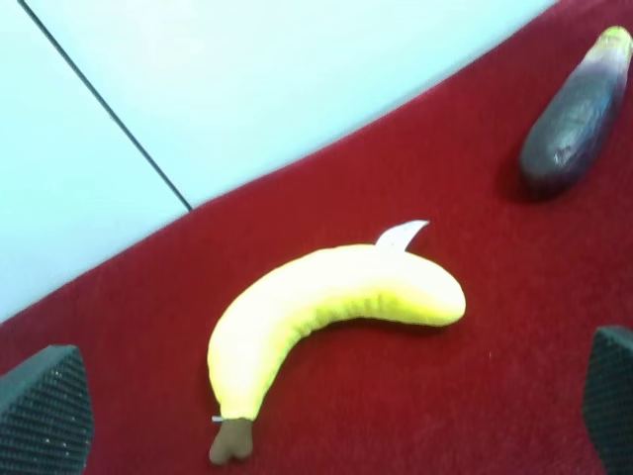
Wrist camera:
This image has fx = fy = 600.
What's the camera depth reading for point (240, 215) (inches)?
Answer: 19.5 in
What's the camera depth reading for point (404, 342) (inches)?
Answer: 15.0 in
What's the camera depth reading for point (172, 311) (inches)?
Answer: 18.0 in
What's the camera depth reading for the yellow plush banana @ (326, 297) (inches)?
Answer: 14.6 in
